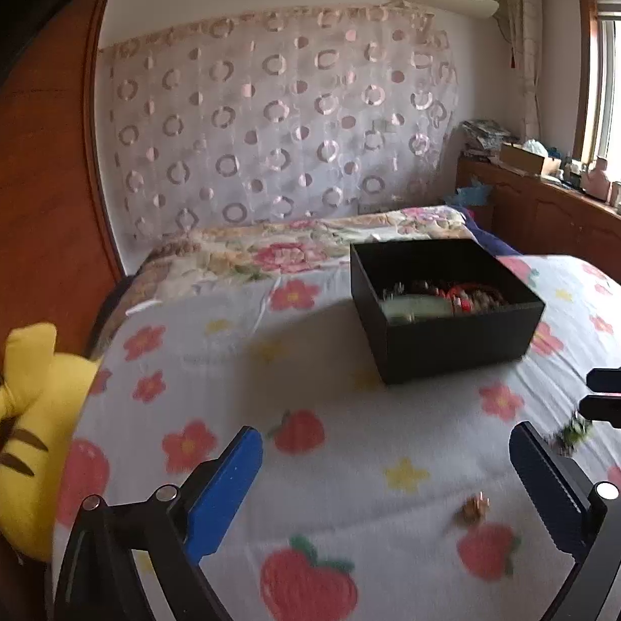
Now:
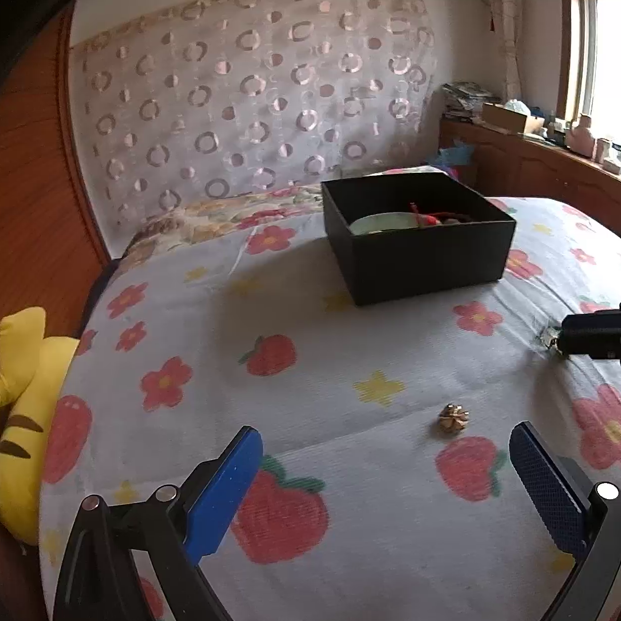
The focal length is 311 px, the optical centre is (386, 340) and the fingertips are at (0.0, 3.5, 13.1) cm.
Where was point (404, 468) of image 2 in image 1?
[427, 553]
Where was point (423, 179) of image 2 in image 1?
[453, 246]
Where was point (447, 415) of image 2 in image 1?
[469, 504]
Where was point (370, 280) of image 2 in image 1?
[400, 361]
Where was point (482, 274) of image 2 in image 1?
[507, 352]
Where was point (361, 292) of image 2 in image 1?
[390, 373]
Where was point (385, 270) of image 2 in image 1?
[415, 354]
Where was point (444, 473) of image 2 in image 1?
[465, 557]
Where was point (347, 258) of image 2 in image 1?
[379, 340]
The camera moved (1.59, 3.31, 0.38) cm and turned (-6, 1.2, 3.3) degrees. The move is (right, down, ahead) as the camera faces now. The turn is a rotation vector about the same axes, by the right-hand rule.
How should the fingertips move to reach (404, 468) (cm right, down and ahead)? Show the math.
In image 1: (427, 553)
Lens distortion: too large to triangulate
Estimated depth: about 13.8 cm
Right of the camera: about 0.8 cm
Down from the camera: about 6.1 cm
From the fingertips = (right, down, depth) - fingertips = (0.8, 6.1, 13.8) - (0.0, 3.5, 13.1) = (0.8, 2.6, 0.7) cm
Would closing now pinch that exact spot? no
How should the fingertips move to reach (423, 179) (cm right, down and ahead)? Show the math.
In image 1: (453, 246)
Lens distortion: too large to triangulate
Estimated depth: about 28.2 cm
Right of the camera: about 3.7 cm
Down from the camera: about -16.2 cm
From the fingertips = (right, down, depth) - fingertips = (3.7, -16.2, 28.2) - (0.0, 3.5, 13.1) = (3.7, -19.7, 15.1) cm
Would closing now pinch that exact spot? no
